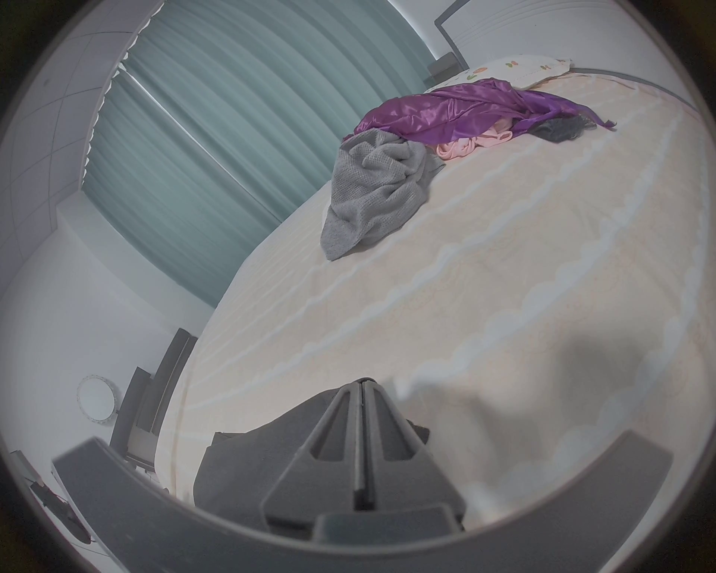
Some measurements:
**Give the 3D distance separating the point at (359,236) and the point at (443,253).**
About 10.4 cm.

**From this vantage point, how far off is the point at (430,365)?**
About 11.4 cm.

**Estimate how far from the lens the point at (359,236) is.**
About 22.9 cm.

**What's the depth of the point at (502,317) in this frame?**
About 10.1 cm.

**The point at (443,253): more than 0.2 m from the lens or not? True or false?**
False.

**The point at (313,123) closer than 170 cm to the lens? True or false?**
True.

